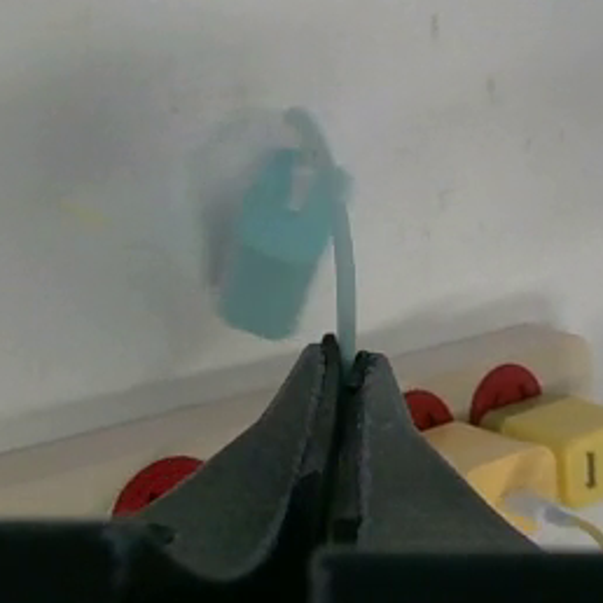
> After a pan to centre the yellow plug seen at (592, 440) that stops halfway, on which side of centre does the yellow plug seen at (592, 440) remain, right or left? Return JSON.
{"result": "right"}
> With image rows numbered from the top starting at zero, is the row number of the teal plug seen at (286, 218) smaller than that of the yellow plug seen at (592, 440)? Return JSON.
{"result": "yes"}
> Does the yellow plug seen at (592, 440) appear somewhere other than right of the photo's centre? Return JSON.
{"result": "no"}
> If the photo were a map with north at the top, would the teal plug seen at (286, 218) be north of the yellow plug seen at (592, 440)? Return JSON.
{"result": "yes"}
